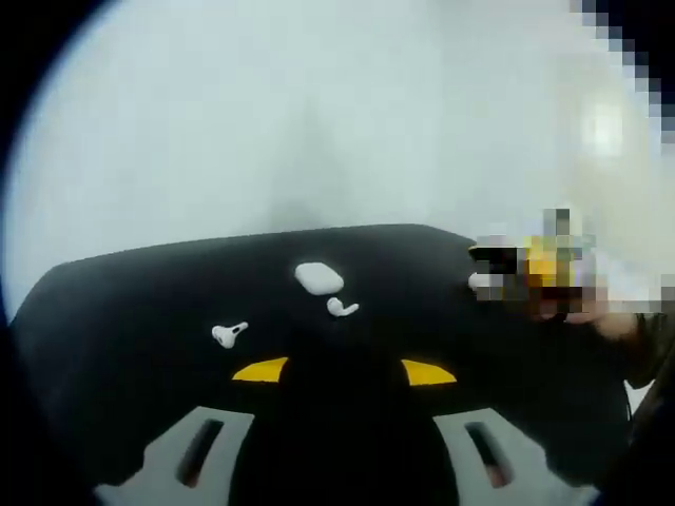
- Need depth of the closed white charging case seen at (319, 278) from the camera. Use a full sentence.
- Looking through the camera, the closed white charging case seen at (319, 278) is about 242 millimetres away.
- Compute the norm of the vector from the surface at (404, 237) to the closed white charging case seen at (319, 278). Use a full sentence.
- Measured point to point, the surface at (404, 237) and the closed white charging case seen at (319, 278) are 375 millimetres apart.
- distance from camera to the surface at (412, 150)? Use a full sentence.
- The camera is separated from the surface at (412, 150) by 661 millimetres.
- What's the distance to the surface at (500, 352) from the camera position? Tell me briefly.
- The depth of the surface at (500, 352) is 162 millimetres.
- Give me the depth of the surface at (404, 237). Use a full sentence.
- The camera is separated from the surface at (404, 237) by 561 millimetres.
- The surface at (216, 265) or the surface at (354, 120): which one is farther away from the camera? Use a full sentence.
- Between the surface at (216, 265) and the surface at (354, 120), the object deeper in the scene is the surface at (354, 120).
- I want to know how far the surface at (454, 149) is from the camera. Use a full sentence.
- The distance from the camera to the surface at (454, 149) is 699 millimetres.
